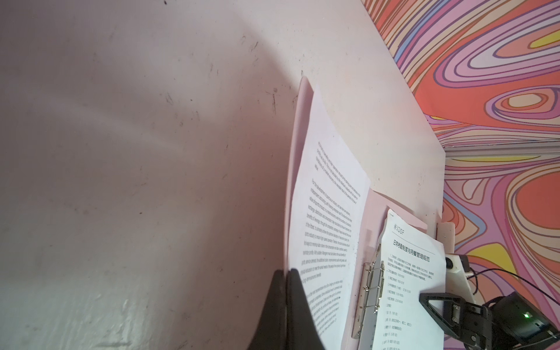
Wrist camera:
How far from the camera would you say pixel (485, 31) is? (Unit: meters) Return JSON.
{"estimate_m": 0.338}
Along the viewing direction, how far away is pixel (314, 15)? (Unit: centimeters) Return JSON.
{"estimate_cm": 21.7}
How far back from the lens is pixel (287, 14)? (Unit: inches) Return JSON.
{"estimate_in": 7.4}
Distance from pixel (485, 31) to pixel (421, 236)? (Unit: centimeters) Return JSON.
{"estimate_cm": 36.1}
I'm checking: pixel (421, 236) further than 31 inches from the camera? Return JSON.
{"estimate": false}
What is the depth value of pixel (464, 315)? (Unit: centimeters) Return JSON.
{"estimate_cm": 36.0}
